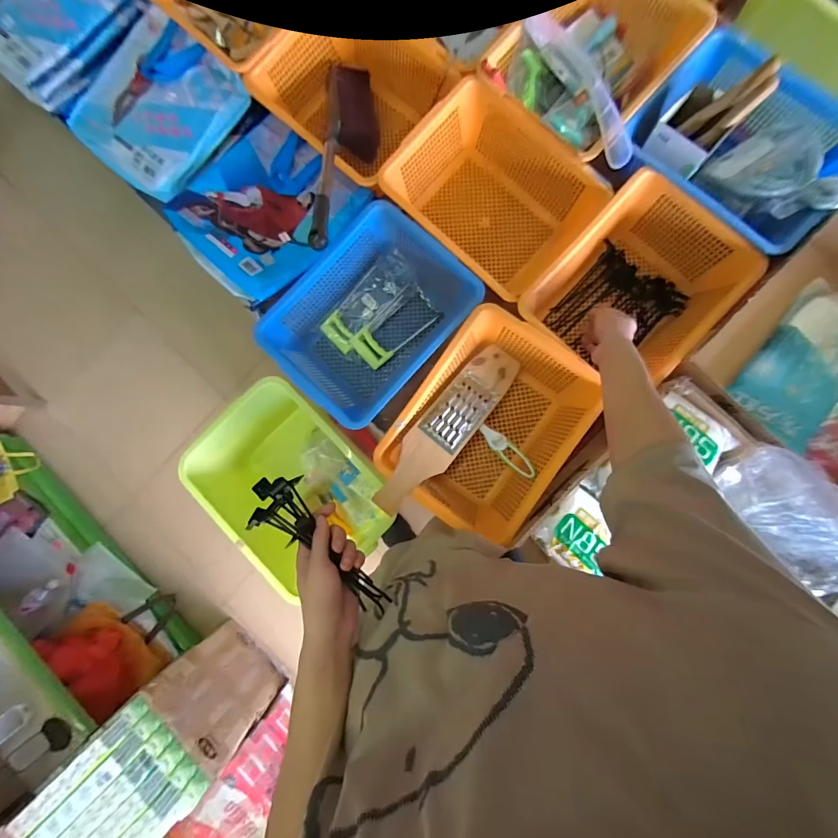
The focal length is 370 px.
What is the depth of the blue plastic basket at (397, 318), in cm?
75.4
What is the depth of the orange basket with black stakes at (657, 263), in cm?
72.5
